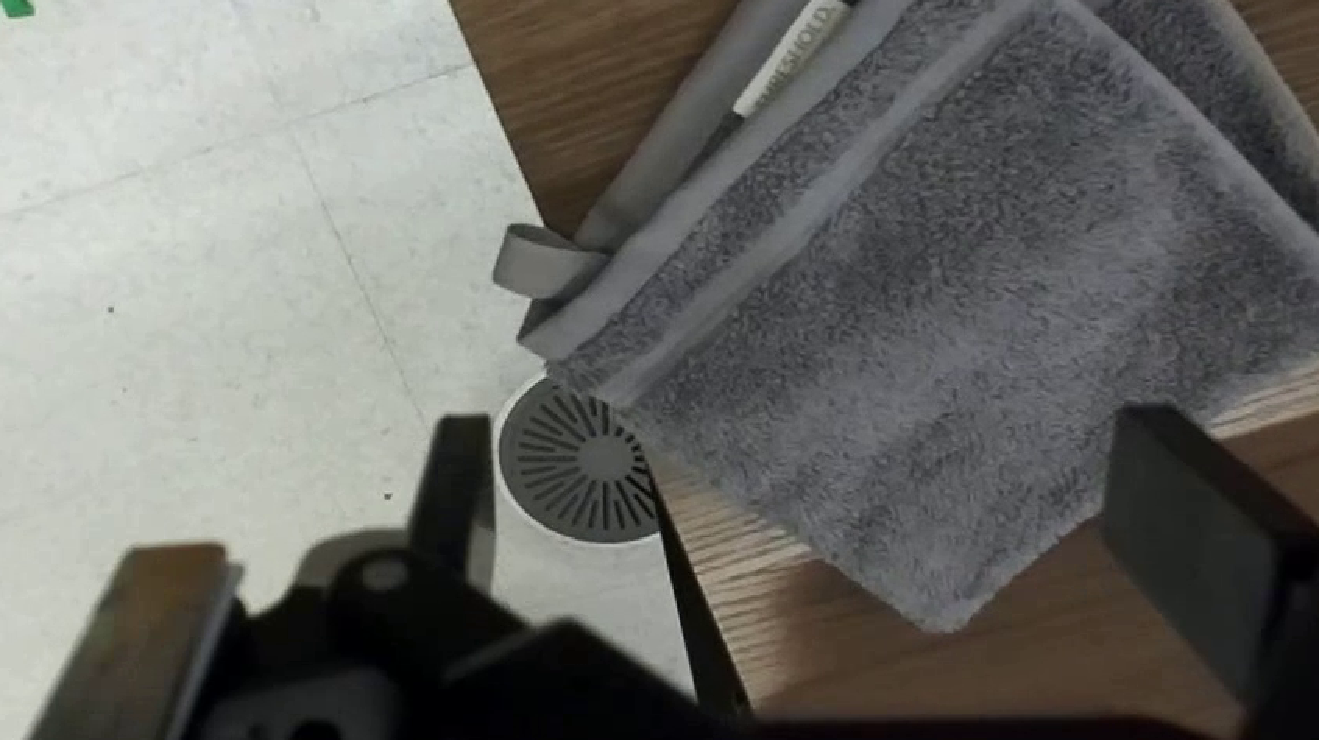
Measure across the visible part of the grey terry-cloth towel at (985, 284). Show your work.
True span ≈ 18.6 cm
Opposite edges: (759, 513), (1178, 90)
Apparent span = sqrt((1178 - 759)^2 + (513 - 90)^2) = 595 px
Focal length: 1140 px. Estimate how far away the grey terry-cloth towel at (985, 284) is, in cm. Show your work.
Distance from the camera = focal length * true span / apparent span = 1140 * 18.6 / 595 = 35.6 cm
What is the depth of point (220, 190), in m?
1.152
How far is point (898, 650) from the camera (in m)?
0.435
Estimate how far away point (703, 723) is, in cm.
8.7
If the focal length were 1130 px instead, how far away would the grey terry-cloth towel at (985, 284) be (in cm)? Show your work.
Distance from the camera = focal length * true span / apparent span = 1130 * 18.6 / 595 = 35.3 cm
